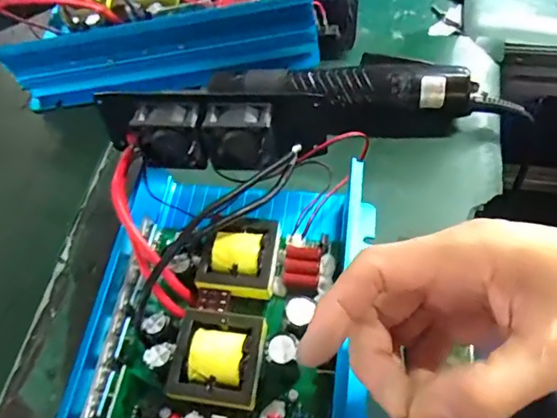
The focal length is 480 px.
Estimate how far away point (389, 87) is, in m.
0.352
